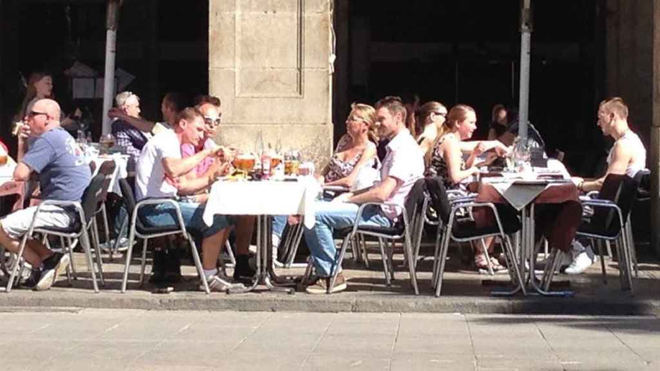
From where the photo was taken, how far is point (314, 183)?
441 inches

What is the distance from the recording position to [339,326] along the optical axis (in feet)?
33.2

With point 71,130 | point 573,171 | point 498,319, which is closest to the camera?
point 498,319

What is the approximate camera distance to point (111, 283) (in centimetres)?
1197

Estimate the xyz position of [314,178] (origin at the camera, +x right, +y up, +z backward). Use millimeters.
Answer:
(-124, 55, -11945)

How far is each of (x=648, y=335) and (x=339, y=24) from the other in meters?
9.66

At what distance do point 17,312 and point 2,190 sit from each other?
3.75ft

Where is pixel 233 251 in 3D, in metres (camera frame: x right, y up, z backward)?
(-0.84, -0.57, -12.72)

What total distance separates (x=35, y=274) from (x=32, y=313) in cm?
90

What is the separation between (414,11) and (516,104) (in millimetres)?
1906

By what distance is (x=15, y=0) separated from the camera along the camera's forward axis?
1952 centimetres

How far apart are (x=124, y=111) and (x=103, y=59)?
5.30 metres

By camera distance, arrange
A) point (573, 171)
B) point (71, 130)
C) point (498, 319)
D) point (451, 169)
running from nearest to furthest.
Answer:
point (498, 319), point (451, 169), point (71, 130), point (573, 171)

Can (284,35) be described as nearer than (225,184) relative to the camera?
No

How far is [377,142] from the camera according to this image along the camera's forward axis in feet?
44.8

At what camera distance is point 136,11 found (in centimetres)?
1994

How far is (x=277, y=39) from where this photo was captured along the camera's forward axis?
45.8 feet

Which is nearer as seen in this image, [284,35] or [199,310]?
[199,310]

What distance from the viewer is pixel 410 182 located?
11406mm

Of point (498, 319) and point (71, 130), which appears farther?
point (71, 130)

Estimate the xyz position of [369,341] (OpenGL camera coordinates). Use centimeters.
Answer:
(25, -101, -942)

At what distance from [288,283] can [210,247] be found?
31.2 inches

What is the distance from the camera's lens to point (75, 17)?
19.8m
